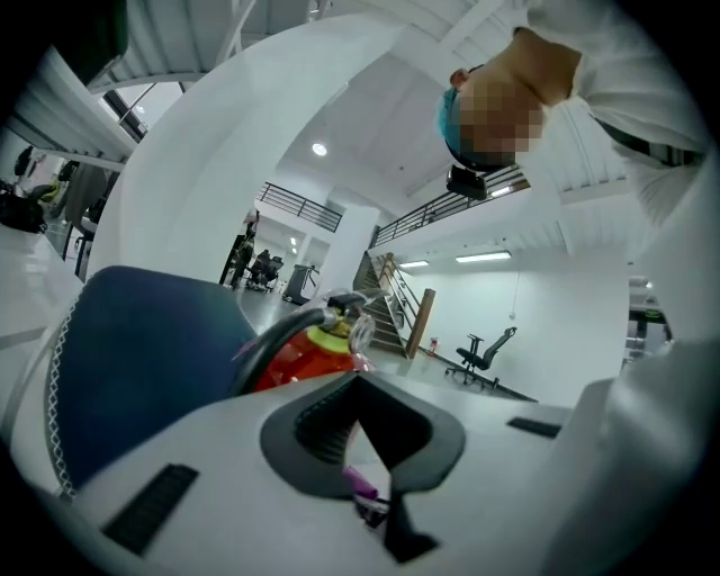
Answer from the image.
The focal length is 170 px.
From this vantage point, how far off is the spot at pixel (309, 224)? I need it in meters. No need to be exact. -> Depth: 5.3m.
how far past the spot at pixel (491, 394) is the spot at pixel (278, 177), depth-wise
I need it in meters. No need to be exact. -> My estimate is 2.8m.
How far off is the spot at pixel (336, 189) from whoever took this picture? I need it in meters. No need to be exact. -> It's about 5.5m away.
